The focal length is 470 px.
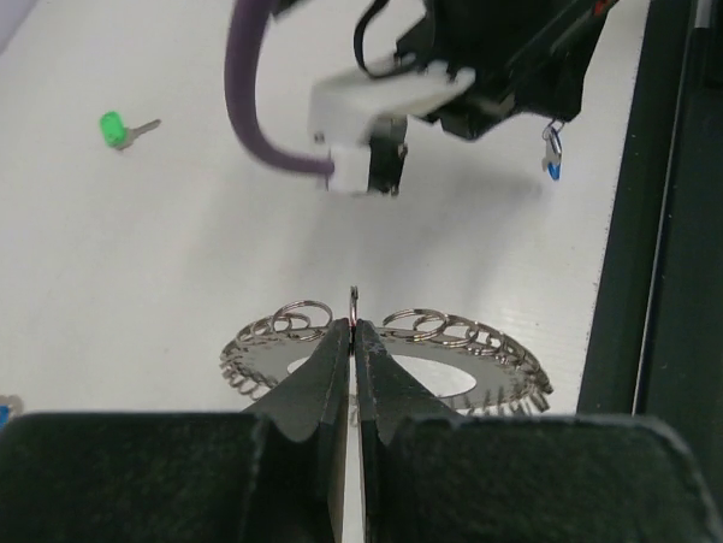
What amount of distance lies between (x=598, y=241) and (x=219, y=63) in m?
0.403

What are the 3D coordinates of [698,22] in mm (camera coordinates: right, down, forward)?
(284, -210, 399)

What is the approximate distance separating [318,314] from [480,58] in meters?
0.221

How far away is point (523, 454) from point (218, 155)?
0.453m

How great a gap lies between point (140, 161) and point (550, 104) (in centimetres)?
37.7

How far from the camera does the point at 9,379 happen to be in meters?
0.397

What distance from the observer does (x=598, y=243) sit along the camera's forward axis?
346 millimetres

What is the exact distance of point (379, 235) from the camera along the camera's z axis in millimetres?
381

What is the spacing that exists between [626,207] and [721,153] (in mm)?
80

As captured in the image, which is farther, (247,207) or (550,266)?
(247,207)

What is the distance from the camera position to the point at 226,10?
519 millimetres

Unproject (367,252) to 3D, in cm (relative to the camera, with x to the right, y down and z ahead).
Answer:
(0.5, -1.5, 37.8)

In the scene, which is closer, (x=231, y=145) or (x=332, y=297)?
(x=332, y=297)

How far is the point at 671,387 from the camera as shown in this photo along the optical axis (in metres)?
0.301

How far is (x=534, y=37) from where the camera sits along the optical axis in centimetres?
20.4

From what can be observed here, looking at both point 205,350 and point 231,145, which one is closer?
point 205,350

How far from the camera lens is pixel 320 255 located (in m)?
0.384

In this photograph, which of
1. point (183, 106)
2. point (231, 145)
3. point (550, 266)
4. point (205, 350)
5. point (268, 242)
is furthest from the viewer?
point (183, 106)

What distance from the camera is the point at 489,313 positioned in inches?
13.46

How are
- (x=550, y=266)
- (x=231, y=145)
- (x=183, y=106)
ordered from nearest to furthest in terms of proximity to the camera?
1. (x=550, y=266)
2. (x=231, y=145)
3. (x=183, y=106)

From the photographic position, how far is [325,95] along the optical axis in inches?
8.48

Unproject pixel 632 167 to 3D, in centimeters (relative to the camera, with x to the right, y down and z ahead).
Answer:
(21.0, -8.0, 36.5)

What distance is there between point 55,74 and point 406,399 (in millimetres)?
627
